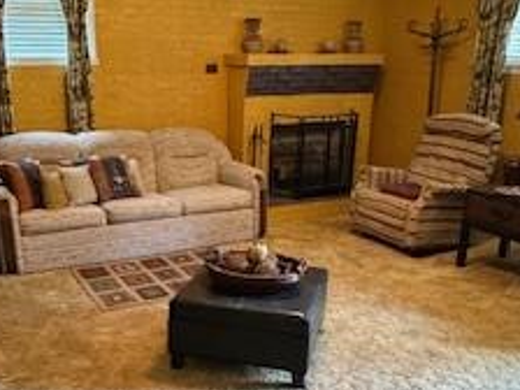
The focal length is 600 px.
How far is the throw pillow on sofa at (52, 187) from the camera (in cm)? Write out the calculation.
Endpoints: (51, 165), (56, 209)
Real span ~ 33.4 cm
Span in the image = sqrt((56 - 51)**2 + (209 - 165)**2) = 44 px
Depth = focal length * real span / span in the image = 600 * 33.4 / 44 = 455.5 cm
